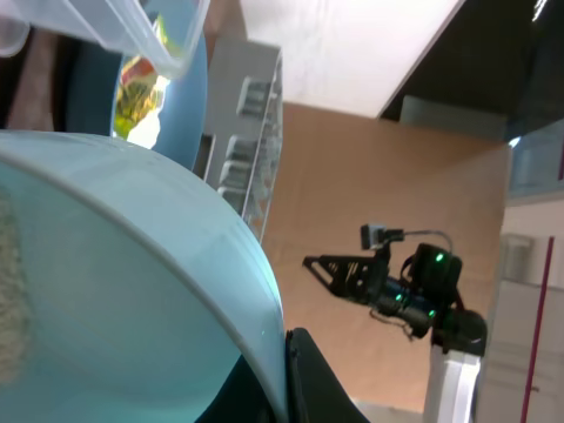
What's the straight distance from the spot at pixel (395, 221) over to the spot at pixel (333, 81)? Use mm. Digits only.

441

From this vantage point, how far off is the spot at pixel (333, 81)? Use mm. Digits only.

954

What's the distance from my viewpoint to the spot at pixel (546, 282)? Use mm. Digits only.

2438

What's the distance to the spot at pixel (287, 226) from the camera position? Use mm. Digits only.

1120

